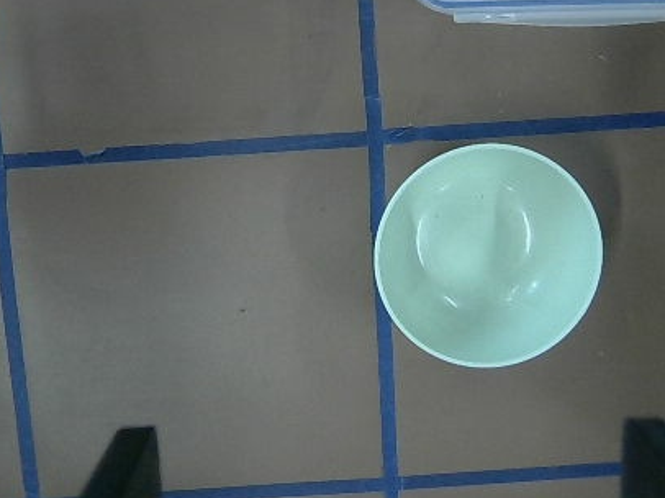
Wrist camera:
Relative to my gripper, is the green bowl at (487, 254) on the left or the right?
Right.
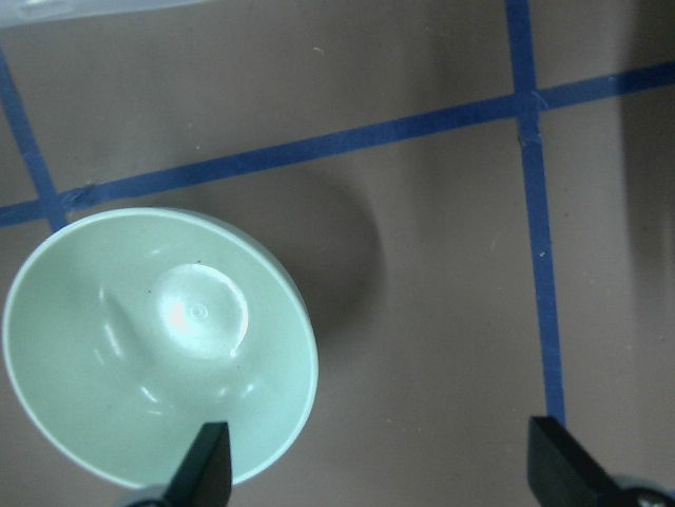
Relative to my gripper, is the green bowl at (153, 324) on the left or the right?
Left.
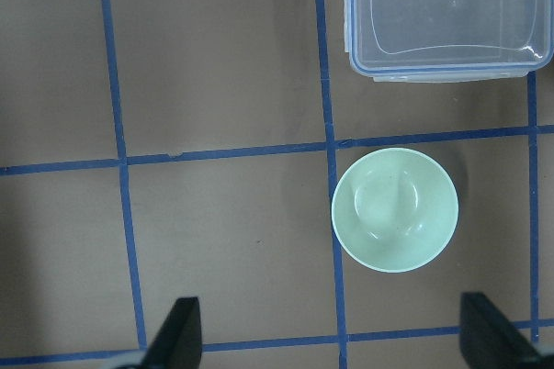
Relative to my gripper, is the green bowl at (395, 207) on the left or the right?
Right.
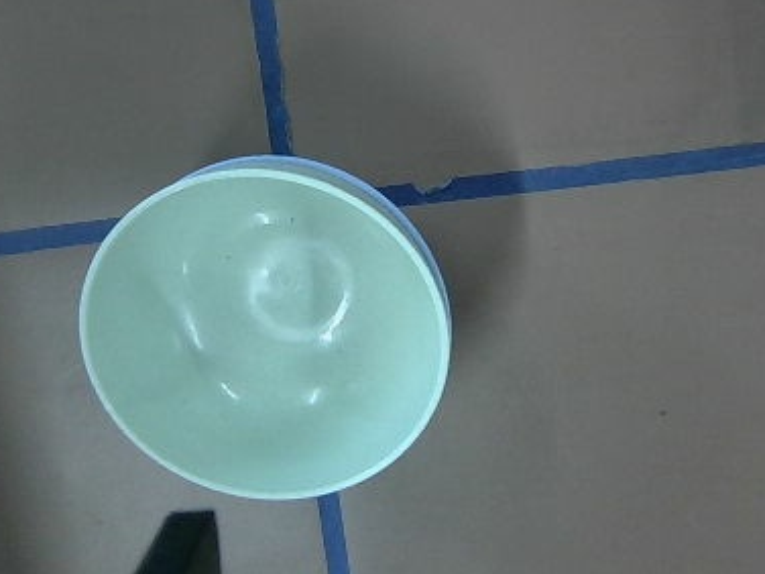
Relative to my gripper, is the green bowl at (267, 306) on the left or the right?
Left.
